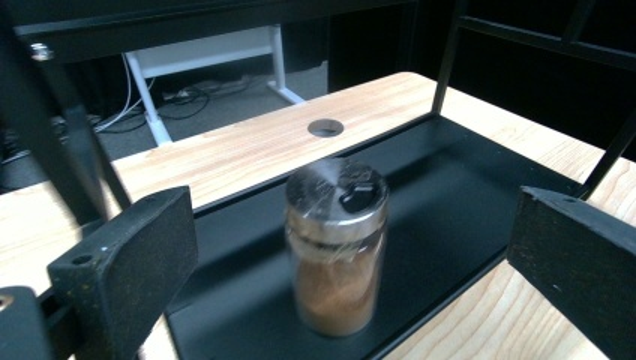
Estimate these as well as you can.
> What does the jar measure across?
53 millimetres.
> What is the real-world size of the jar at its longest?
112 millimetres.
